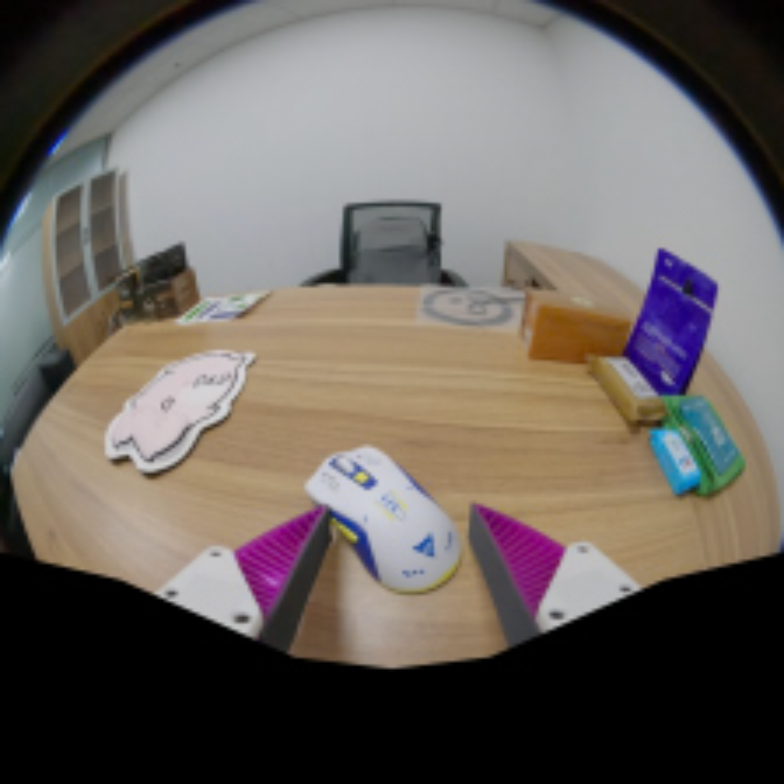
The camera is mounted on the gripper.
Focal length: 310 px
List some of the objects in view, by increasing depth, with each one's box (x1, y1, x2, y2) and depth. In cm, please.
white computer mouse: [304, 448, 462, 592]; 16.5 cm
pink cartoon mouse pad: [105, 350, 256, 472]; 25.9 cm
brown small box: [588, 357, 665, 424]; 26.5 cm
brown small box: [522, 287, 630, 364]; 33.5 cm
gray printed mat: [416, 287, 525, 332]; 50.2 cm
brown cardboard box: [147, 266, 200, 318]; 54.4 cm
brown small box: [172, 266, 200, 315]; 56.3 cm
colorful paper card: [178, 290, 270, 326]; 56.9 cm
wooden cabinet: [500, 242, 553, 290]; 94.6 cm
black office chair: [301, 203, 466, 287]; 107.4 cm

